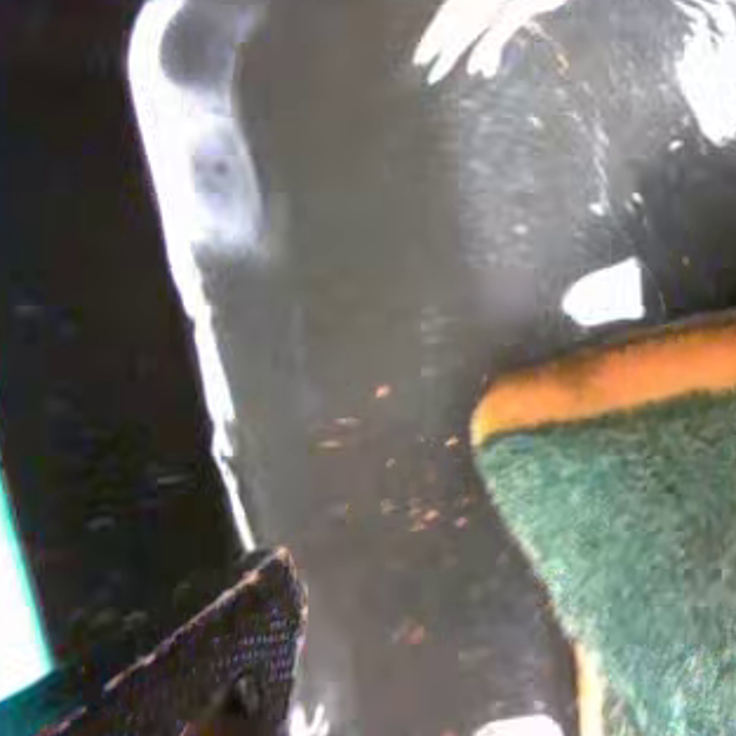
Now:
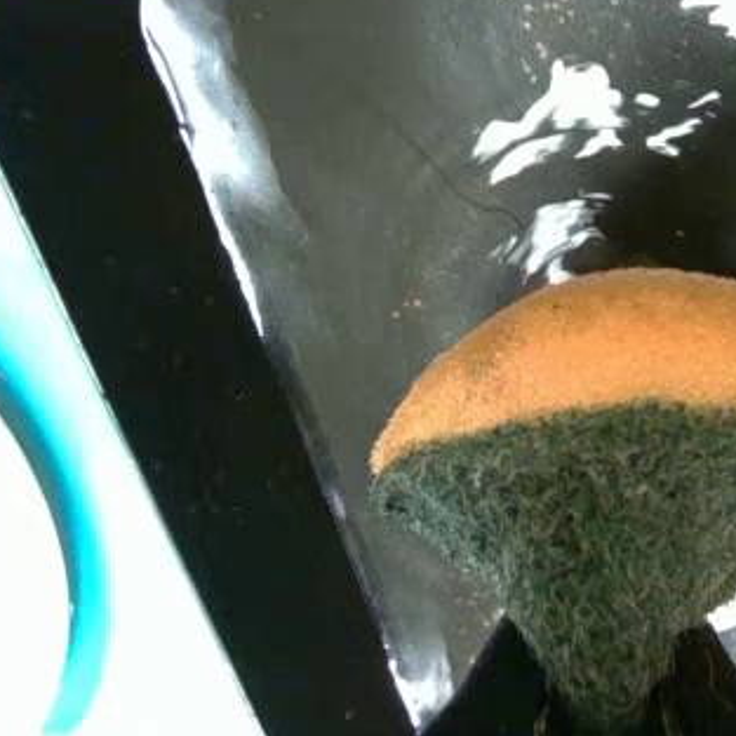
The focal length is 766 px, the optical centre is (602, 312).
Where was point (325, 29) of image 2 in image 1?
[316, 80]
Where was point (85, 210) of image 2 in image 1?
[6, 248]
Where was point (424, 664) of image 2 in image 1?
out of view
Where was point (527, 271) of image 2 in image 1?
hidden
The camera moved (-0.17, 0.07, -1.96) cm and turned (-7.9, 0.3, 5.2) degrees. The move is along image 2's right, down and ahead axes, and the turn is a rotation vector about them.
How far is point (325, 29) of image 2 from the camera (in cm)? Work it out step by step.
In image 1: (316, 80)
Lens distortion: small
Corrected for the turn = (316, 80) rotated by (7.9, -0.3, -5.2) degrees = (271, -12)
Shift in x = 271 - 325 = -54 px
Pixels from centre = 271 - 602 = -331 px
Depth = (focal length * move right - pixels from centre * move ahead) / shift = (766 * (-0.17) - (-331) * (-1.96)) / (-54) = (-130.22 - 648.76) / (-54) = -778.98 / (-54) = 14.4 cm
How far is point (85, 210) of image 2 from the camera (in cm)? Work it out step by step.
In image 1: (6, 248)
Lens distortion: too large to triangulate
Depth by eye: about 12.9 cm
